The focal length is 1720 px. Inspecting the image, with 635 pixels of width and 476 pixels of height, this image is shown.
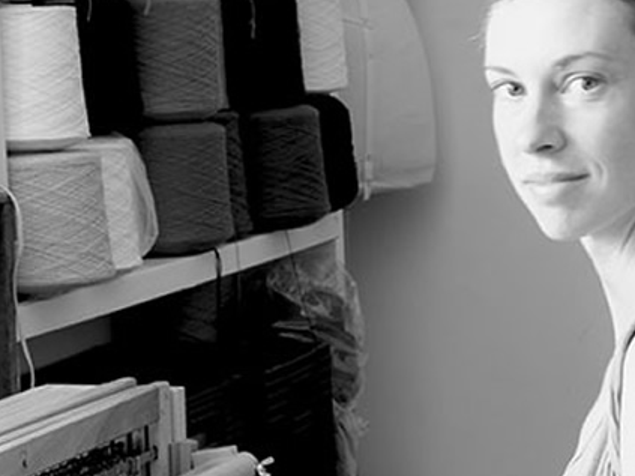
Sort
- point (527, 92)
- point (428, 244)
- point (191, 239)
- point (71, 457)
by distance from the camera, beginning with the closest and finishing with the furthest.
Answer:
point (527, 92)
point (71, 457)
point (191, 239)
point (428, 244)

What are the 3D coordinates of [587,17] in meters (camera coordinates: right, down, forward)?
(0.16, -0.13, 0.99)

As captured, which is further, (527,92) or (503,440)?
(503,440)

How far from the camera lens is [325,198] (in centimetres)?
306

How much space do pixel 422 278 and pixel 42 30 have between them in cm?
182

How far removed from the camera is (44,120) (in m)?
2.24

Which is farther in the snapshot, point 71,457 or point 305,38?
point 305,38

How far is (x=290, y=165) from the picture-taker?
295 centimetres

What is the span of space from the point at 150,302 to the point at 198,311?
0.32 feet

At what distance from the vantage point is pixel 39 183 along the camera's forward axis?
224 centimetres

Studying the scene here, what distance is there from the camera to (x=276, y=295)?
10.5ft

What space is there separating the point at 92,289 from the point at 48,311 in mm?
118

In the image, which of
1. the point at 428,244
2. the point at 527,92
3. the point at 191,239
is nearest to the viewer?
the point at 527,92

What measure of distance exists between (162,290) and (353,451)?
76 cm

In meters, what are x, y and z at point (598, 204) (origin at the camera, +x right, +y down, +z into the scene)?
(0.17, -0.02, 1.02)

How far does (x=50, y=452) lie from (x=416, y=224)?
8.00 feet

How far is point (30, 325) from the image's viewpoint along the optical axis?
2.29m

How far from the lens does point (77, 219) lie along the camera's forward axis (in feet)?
7.50

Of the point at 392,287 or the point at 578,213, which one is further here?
the point at 392,287

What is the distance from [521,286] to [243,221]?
1.22 meters

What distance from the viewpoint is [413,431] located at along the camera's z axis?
3.96 metres

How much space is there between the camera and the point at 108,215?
7.85ft

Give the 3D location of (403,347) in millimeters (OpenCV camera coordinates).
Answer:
(197, 252, 3954)
